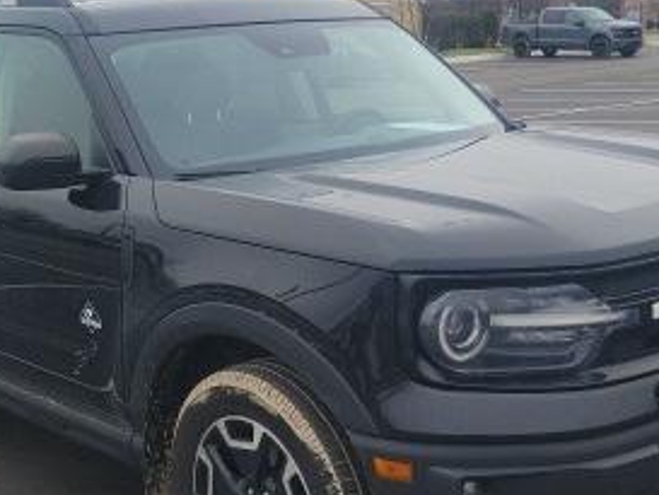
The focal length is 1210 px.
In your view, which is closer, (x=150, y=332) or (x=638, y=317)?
(x=638, y=317)

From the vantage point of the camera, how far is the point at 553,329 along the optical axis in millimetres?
2906

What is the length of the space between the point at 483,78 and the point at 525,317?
1340 inches

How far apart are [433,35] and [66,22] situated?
53903 millimetres

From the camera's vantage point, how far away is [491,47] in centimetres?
5765

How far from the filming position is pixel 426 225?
3.01m

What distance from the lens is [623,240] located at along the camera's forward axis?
118 inches

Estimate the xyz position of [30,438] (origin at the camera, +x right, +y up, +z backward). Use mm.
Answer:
(-1312, -836, -5326)

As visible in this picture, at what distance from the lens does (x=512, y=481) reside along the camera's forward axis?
281 centimetres

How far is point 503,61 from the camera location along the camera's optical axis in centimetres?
4598

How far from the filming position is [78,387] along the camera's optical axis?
13.0 ft

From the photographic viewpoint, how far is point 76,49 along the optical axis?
4.02m

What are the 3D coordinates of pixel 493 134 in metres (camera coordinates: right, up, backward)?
(0.59, 0.41, -4.35)

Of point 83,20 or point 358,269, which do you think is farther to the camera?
point 83,20

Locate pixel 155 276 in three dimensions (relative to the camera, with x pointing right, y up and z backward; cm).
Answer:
(-51, -8, -354)

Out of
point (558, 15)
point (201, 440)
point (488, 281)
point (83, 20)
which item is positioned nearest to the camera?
point (488, 281)

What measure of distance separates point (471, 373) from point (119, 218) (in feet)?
4.31

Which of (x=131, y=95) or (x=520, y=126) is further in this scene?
(x=520, y=126)

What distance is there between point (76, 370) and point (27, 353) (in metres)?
0.32

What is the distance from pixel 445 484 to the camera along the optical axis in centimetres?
283

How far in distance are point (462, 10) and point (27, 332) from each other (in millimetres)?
59062

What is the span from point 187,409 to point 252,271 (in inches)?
20.0

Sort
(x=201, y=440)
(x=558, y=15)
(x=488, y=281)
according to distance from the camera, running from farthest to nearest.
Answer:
(x=558, y=15) > (x=201, y=440) > (x=488, y=281)
